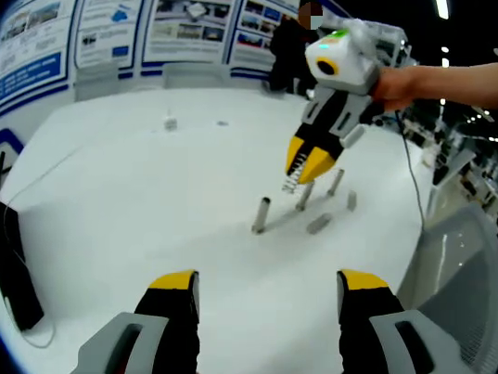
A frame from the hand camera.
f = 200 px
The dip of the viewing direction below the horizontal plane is 37°.
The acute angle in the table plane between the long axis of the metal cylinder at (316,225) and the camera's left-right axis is 39°.
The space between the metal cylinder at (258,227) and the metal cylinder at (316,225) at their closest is 7 cm.
